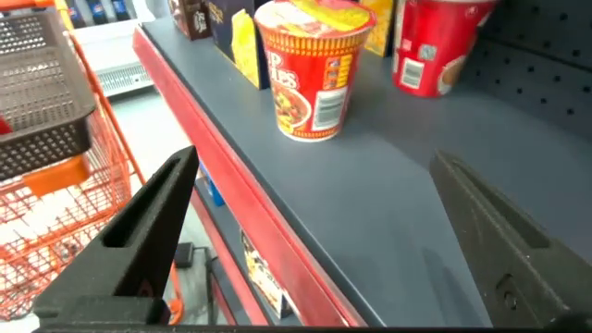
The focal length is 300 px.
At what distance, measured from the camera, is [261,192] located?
25.8 cm

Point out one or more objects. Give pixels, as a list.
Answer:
- shelf (398,185)

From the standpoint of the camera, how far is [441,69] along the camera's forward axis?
332 millimetres
